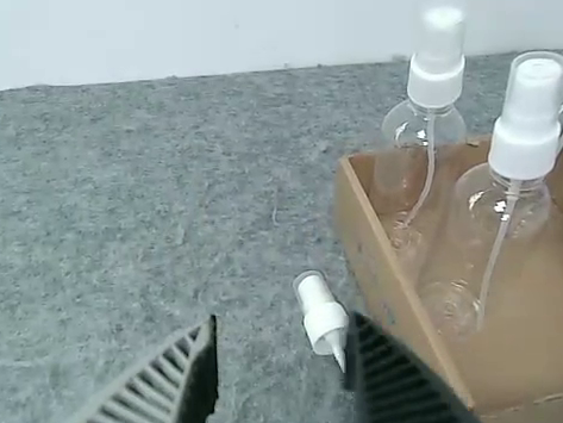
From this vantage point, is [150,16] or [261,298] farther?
[150,16]

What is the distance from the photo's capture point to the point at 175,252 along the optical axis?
357 millimetres

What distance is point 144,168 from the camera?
1.358 feet

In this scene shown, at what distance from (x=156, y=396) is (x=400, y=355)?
0.05 m

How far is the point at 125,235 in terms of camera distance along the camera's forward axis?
0.37m

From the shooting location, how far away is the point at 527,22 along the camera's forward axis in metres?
0.54

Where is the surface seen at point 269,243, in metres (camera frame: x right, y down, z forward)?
(-0.008, 0.022, 0.364)

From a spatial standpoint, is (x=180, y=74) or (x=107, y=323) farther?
(x=180, y=74)

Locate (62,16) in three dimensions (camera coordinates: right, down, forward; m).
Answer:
(-0.195, -0.173, 0.489)

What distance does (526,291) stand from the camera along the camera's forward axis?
32.6 cm

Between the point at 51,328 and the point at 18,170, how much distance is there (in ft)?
0.51

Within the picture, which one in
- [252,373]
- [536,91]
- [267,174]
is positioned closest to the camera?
[536,91]

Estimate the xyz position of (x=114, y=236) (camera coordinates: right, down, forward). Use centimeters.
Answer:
(-11.4, 1.7, 36.7)

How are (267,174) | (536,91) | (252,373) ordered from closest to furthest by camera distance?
1. (536,91)
2. (252,373)
3. (267,174)

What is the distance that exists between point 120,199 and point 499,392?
27.7cm

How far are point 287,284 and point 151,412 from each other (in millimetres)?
246

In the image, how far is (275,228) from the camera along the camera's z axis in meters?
0.37

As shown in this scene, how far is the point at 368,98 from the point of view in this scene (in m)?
0.48

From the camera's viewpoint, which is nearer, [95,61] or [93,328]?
[93,328]

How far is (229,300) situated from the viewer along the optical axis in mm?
327

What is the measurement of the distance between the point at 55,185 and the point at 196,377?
339 mm

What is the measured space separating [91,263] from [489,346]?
252mm

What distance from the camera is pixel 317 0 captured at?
0.51 m
